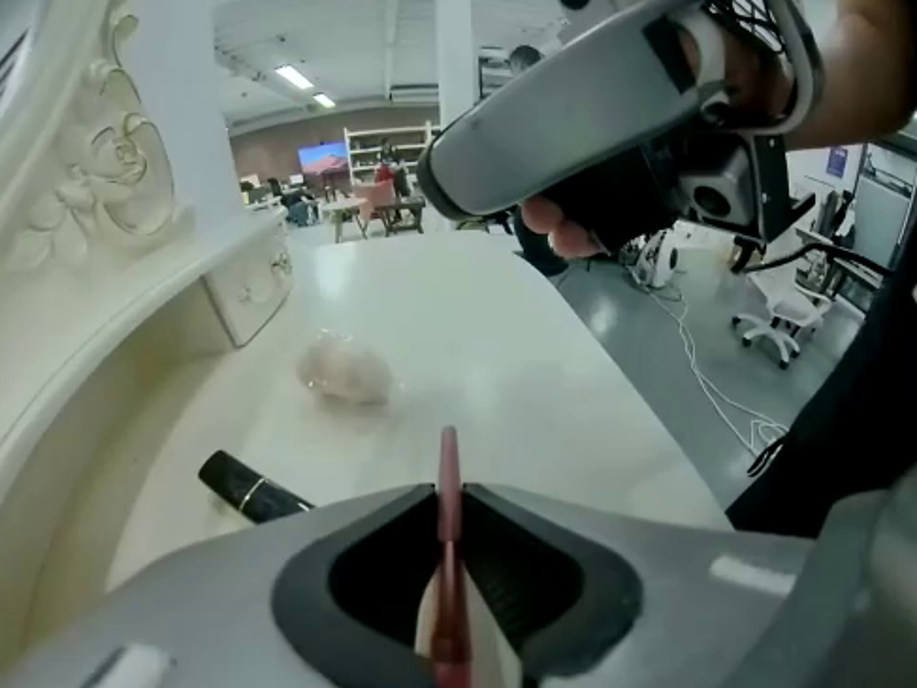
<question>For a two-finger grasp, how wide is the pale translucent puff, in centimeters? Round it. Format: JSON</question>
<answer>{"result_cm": 3}</answer>
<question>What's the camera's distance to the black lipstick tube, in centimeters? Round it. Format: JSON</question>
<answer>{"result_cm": 11}</answer>
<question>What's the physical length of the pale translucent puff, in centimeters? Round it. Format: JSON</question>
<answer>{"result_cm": 6}</answer>
